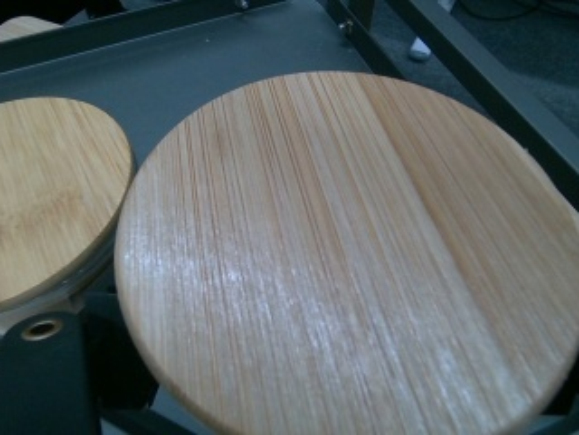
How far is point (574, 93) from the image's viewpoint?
1.338m

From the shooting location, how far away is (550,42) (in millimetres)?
1488

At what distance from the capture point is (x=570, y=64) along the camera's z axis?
1.418 m

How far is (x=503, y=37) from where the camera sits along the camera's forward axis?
1.511 meters

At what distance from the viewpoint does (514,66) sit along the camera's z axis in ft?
4.656

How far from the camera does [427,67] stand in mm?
1419

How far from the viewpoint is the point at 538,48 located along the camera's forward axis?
147.2 cm

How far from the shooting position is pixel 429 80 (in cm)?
138.3
